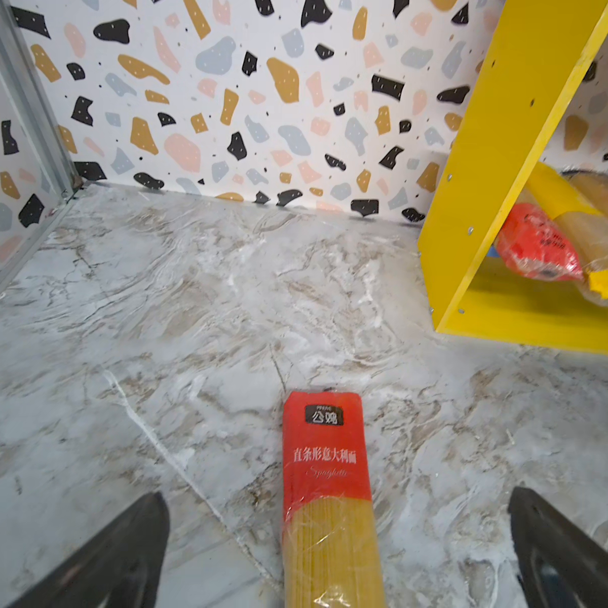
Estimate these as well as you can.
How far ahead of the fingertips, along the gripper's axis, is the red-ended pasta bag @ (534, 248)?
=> 26.6 cm
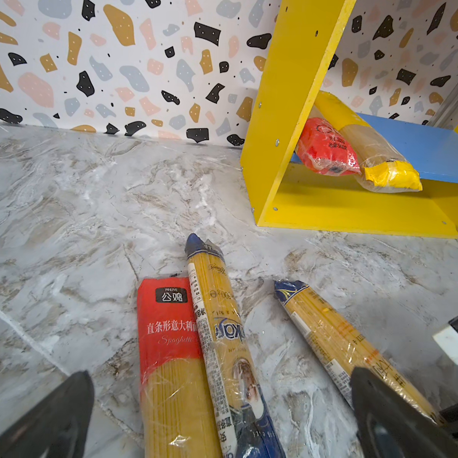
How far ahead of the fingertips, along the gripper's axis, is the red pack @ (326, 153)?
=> 27.4 cm
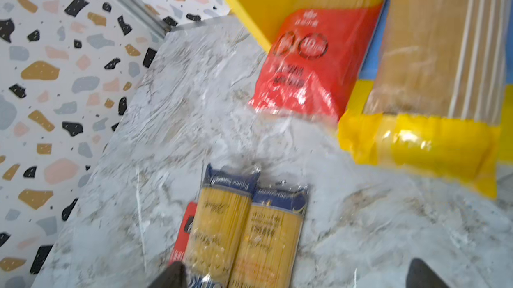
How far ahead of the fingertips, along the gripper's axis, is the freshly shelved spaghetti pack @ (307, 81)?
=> 11.6 cm
